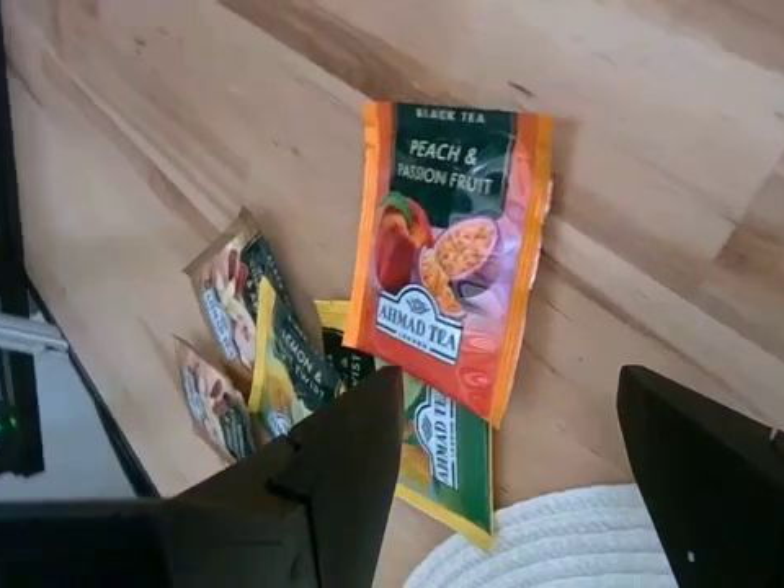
Next target the green packet at 445,487: what gripper-frame move gets the fingertips there in cm? Roughly is fine. Tell me briefly. Answer: It's 2 cm left, 6 cm down and 3 cm forward.
What is the current distance between the fingertips and the brown packet at 216,400 in cm? Roughly is fine. Tell me briefly. Answer: Something like 20 cm.
Is the orange peach tea packet at 458,160 beyond where the jaws end up after a 2.5 cm advance along their pointing direction? Reply YES or NO. Answer: YES.
Need to align with the orange peach tea packet at 458,160: what's my horizontal and vertical correction in cm? Roughly is fine. Reply in plain English. Answer: 1 cm left and 4 cm up in the gripper's own frame.
